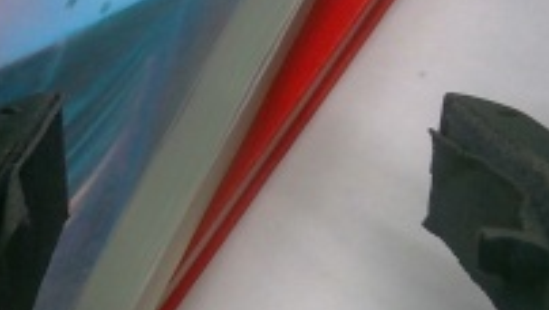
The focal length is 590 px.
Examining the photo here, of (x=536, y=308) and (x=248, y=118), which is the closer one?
(x=536, y=308)

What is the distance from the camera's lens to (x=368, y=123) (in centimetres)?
16.8

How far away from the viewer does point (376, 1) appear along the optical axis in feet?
0.601

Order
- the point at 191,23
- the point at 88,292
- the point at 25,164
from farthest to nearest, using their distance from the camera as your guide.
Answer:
1. the point at 191,23
2. the point at 88,292
3. the point at 25,164

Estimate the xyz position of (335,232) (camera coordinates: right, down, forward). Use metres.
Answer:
(0.015, 0.019, 0.158)

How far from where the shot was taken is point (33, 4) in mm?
190

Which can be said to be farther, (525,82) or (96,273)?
(525,82)

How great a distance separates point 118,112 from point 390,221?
73 millimetres

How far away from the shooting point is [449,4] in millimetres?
175

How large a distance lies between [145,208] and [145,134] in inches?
0.69

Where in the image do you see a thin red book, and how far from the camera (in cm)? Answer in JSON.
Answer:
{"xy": [324, 42], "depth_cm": 17.5}

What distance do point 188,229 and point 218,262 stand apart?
15 mm

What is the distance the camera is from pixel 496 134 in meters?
0.085

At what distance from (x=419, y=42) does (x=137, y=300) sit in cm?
10.5

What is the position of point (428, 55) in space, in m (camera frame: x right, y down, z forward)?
(0.042, -0.028, 0.170)

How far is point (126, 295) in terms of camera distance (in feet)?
0.457

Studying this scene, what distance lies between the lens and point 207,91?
0.145m

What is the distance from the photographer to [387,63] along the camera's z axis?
17.4 centimetres
